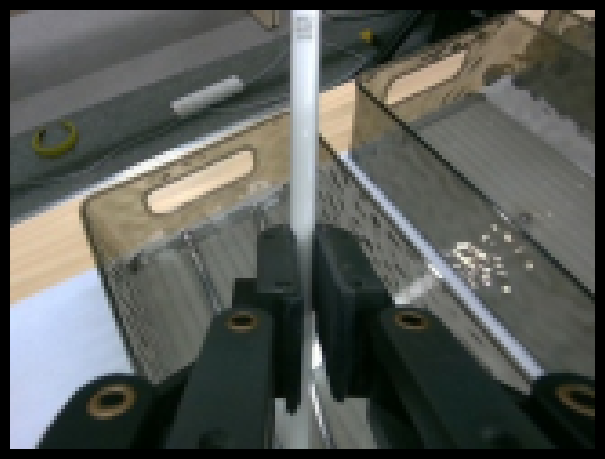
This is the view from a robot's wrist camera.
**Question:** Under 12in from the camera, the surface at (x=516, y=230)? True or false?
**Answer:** true

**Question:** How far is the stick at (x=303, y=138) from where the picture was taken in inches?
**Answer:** about 3.6in

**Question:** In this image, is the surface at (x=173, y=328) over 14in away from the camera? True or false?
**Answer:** false

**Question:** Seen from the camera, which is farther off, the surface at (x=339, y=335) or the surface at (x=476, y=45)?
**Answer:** the surface at (x=476, y=45)

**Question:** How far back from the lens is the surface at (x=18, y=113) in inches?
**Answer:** about 54.5in

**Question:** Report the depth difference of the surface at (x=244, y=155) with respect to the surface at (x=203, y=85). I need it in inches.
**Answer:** about -45.9in

